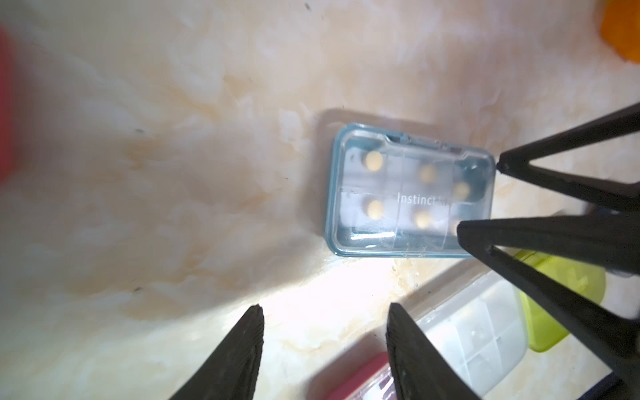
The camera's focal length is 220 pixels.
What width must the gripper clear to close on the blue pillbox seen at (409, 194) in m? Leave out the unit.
0.069
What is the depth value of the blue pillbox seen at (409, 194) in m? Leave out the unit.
0.143
